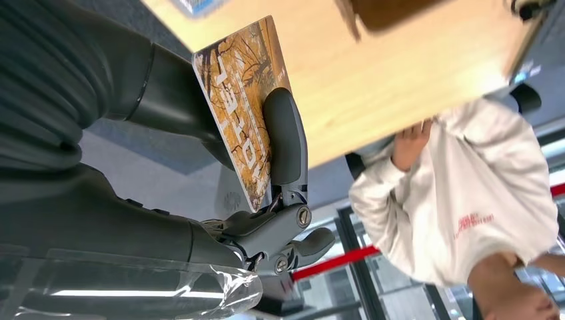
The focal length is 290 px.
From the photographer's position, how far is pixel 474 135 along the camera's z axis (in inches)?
25.92

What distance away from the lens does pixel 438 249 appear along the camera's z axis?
26.18 inches

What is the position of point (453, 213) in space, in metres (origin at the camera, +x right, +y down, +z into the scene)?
(0.392, 0.114, 0.650)

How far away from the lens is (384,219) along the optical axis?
72.0 centimetres

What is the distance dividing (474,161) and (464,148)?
0.038 metres

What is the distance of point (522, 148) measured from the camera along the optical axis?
2.062 ft

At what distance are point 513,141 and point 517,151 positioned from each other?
22 millimetres

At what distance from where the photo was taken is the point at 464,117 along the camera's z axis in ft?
2.176

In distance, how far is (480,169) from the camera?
0.654 metres

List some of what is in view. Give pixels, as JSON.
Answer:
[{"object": "ID card", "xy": [245, 110]}]

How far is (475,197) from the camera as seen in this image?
0.643 metres

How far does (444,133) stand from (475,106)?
8.6 centimetres

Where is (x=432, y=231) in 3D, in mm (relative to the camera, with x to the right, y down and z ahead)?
(354, 160, 672)

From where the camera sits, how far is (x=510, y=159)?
25.06 inches

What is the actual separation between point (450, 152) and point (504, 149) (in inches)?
4.24
